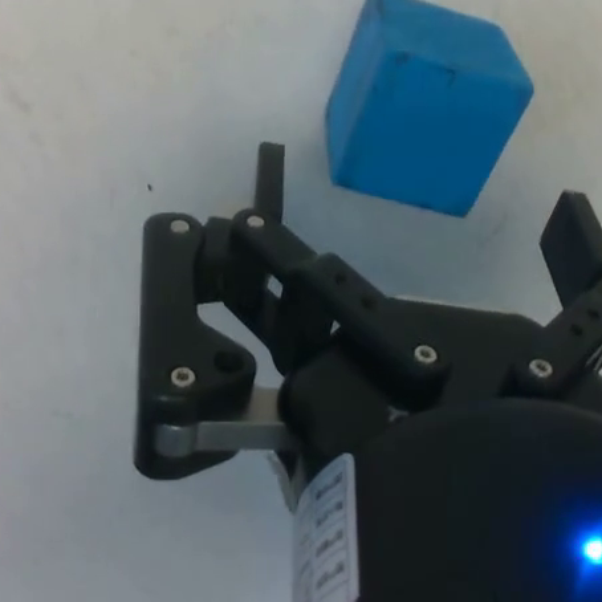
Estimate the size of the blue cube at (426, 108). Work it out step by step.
Physical size ~ 6.7 cm
Endpoints: (396, 200), (458, 13)
Size in pixels = sqrt((458 - 396)**2 + (200 - 13)**2) = 197 px
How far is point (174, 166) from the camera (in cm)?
31.1
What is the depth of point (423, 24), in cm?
25.6
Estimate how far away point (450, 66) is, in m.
0.237
